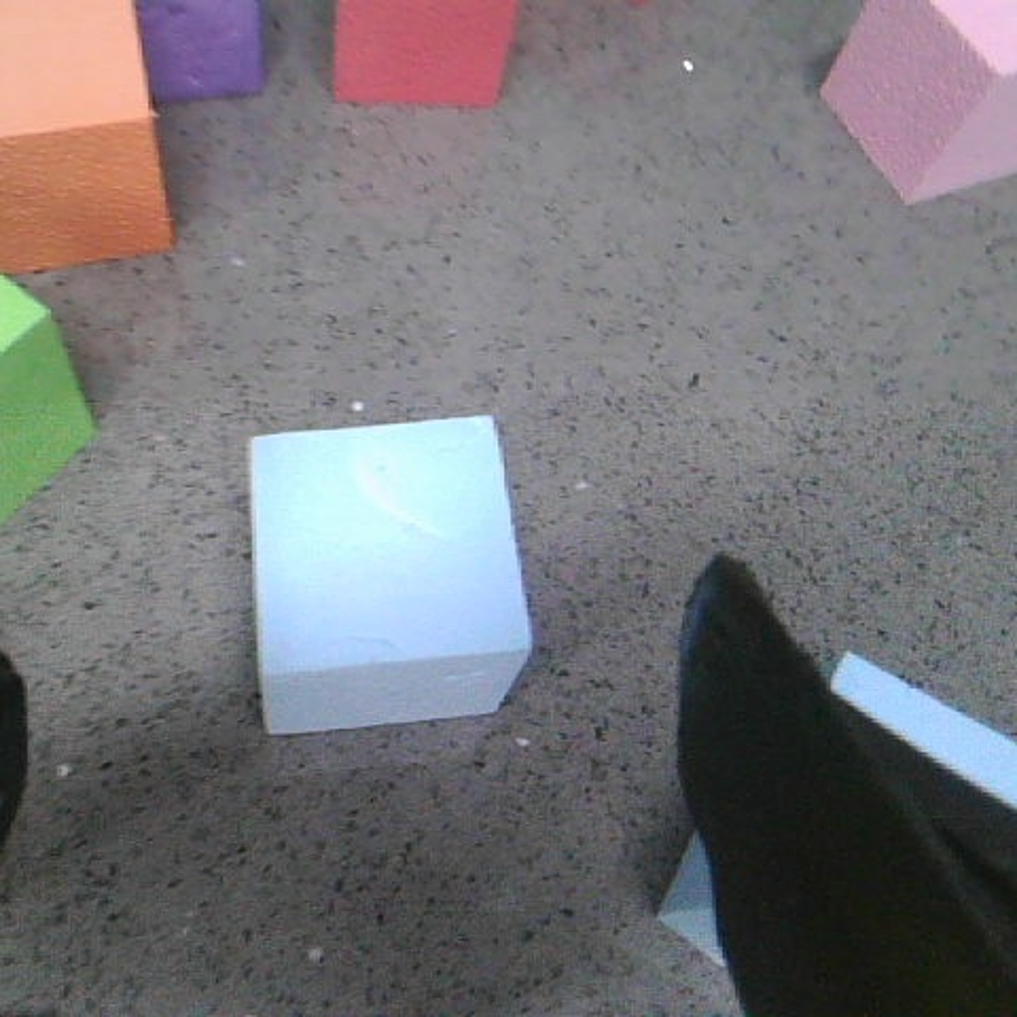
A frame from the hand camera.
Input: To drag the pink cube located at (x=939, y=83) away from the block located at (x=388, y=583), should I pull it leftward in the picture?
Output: No
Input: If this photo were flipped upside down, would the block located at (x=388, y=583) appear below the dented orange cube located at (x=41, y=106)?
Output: No
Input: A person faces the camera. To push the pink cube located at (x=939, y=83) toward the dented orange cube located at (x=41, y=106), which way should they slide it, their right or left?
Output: Right
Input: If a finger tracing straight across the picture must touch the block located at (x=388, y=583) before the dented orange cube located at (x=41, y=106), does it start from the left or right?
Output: Right
